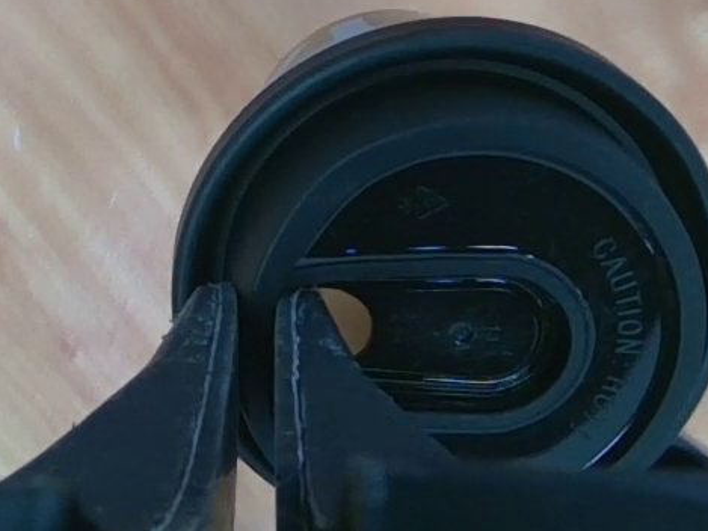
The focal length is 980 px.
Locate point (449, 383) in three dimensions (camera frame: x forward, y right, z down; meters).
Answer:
(0.157, 0.014, 0.018)

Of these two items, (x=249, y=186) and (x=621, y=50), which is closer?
(x=249, y=186)

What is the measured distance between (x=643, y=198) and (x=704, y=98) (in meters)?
0.302

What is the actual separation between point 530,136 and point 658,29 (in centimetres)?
29.5

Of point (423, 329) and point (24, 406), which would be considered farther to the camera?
point (24, 406)

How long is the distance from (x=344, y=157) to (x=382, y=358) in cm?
3.5

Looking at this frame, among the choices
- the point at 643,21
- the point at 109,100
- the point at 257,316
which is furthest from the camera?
the point at 643,21

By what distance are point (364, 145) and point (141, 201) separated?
0.234m

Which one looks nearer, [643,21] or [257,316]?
[257,316]

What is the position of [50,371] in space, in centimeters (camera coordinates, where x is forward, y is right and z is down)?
(36.2, -11.5, 4.0)

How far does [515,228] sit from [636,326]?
0.94 inches

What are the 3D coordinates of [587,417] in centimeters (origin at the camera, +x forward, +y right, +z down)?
(15.7, 3.6, 2.3)

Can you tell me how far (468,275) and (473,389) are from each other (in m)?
0.020

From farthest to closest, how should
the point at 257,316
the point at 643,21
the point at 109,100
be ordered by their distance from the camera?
the point at 643,21 > the point at 109,100 > the point at 257,316

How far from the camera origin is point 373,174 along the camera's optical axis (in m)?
0.139

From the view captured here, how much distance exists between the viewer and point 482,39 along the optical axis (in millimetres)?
145

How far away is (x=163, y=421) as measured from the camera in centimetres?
9.0

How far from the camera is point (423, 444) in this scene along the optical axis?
87mm

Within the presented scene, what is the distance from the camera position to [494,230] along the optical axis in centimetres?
14.8

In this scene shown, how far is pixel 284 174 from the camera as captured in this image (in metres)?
0.144

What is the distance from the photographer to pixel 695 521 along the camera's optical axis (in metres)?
0.035

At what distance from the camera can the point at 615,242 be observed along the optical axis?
0.148 meters

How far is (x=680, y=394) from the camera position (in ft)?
0.509
